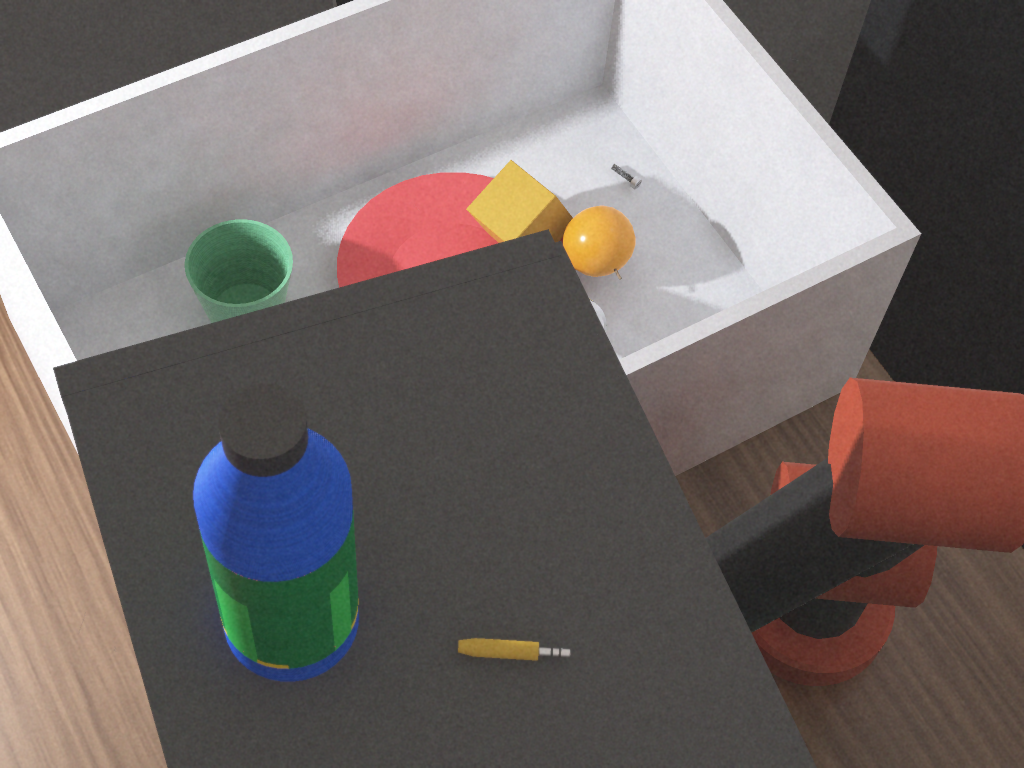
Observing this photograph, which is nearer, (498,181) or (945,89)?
(498,181)

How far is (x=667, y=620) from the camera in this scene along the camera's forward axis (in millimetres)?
717

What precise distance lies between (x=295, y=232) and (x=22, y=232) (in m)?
0.25

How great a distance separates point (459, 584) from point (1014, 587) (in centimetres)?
73.6

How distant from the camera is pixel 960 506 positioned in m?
0.93

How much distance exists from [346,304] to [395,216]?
0.67m

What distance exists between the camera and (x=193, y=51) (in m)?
2.36

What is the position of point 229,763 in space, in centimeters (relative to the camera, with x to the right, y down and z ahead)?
(-11.6, 15.6, 67.3)

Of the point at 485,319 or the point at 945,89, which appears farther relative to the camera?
the point at 945,89

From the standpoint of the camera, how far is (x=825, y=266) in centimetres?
119.6

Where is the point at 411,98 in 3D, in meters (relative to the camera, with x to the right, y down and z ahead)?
(-0.087, -0.248, 1.424)

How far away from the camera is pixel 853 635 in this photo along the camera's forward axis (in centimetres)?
124.7

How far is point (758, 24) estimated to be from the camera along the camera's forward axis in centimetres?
245.3

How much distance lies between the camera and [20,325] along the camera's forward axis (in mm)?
1296

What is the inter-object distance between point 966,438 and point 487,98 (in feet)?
2.24

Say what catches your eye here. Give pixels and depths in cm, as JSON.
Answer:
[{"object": "block", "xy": [518, 206], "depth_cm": 139.0}, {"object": "cup", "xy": [238, 268], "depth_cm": 140.1}]

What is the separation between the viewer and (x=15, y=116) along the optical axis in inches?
89.86

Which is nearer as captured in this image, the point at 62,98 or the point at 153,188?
the point at 153,188
